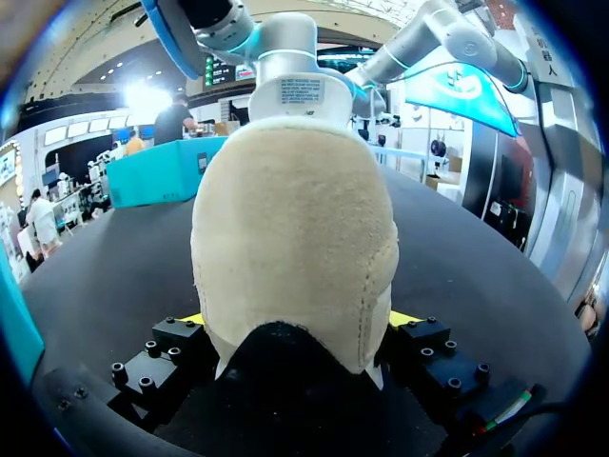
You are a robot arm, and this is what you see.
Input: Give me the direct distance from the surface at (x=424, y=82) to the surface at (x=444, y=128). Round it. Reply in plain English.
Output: The surface at (x=444, y=128) lies at a distance from the surface at (x=424, y=82) of about 239cm.
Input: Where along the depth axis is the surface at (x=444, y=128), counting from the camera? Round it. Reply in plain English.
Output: Measured from the camera, the surface at (x=444, y=128) is 245cm away.
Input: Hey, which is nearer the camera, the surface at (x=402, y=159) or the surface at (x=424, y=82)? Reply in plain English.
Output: Out of the surface at (x=402, y=159) and the surface at (x=424, y=82), closest to the camera is the surface at (x=424, y=82).
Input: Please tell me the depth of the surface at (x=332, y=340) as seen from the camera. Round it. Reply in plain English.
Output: The estimated depth of the surface at (x=332, y=340) from the camera is 6cm.
